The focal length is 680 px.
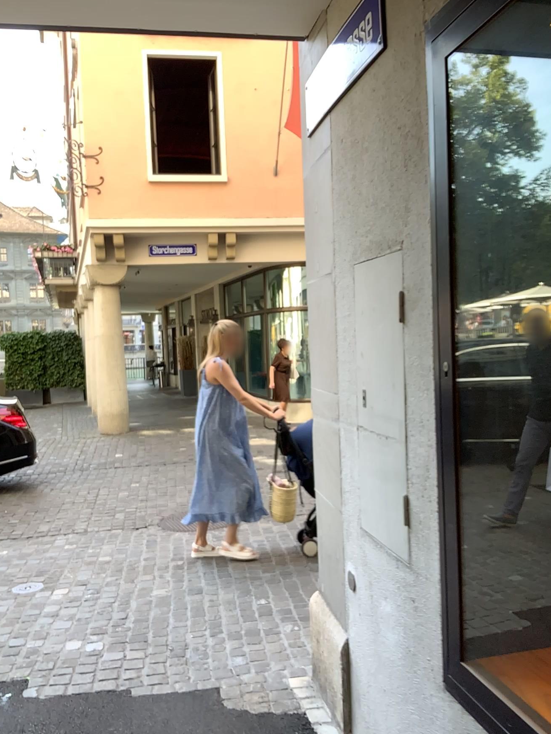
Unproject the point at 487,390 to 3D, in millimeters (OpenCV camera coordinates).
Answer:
(526, 59, 1691)

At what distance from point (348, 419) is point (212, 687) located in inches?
56.6

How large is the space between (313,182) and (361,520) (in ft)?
4.29

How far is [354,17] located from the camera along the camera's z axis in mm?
2111

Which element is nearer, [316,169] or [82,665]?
[316,169]

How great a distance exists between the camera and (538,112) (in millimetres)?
1698

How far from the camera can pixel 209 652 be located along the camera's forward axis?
3.29 m

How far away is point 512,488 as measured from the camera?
1.72m

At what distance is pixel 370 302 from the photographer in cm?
214

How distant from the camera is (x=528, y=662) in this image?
164cm

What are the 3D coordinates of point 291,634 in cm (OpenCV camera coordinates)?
(8, 139, 350)

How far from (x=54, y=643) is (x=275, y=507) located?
73.3 inches

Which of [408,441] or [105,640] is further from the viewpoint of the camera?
[105,640]

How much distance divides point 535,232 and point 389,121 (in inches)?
20.5

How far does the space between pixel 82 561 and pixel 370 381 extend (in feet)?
11.1

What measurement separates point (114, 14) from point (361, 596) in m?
2.17

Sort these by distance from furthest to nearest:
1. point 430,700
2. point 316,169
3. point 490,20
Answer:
1. point 316,169
2. point 430,700
3. point 490,20

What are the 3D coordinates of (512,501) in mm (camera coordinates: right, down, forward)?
(600, 340, 1718)

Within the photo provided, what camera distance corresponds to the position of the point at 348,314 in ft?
7.74

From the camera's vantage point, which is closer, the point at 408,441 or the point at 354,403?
the point at 408,441

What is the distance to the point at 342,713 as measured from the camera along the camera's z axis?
2.52 metres

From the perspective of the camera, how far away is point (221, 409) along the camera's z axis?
4.70m

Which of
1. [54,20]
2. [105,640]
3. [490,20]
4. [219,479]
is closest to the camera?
[490,20]
